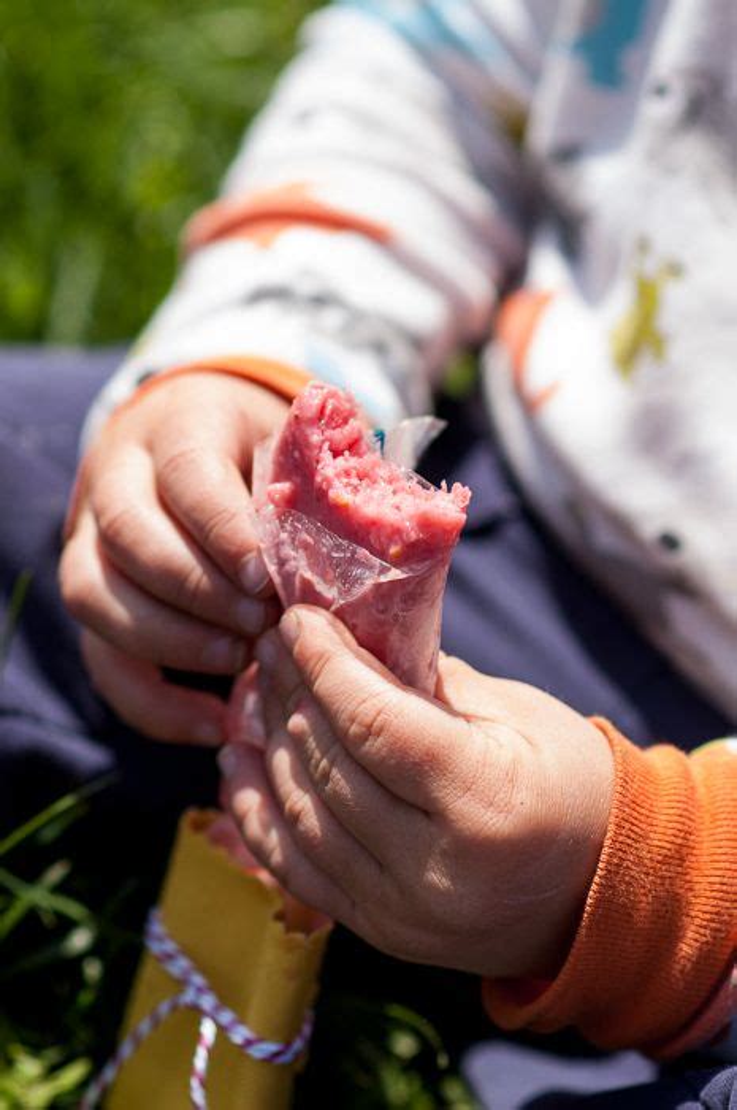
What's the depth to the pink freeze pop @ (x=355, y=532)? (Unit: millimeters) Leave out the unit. 343
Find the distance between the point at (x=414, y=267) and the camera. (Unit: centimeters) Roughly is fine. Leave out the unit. 50
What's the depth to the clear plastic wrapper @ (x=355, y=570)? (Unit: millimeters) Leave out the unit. 347
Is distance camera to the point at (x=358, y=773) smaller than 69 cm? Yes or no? Yes.
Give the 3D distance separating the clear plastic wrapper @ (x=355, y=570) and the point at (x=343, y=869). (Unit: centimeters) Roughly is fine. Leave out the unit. 5
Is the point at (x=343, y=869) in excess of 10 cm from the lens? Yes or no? Yes.
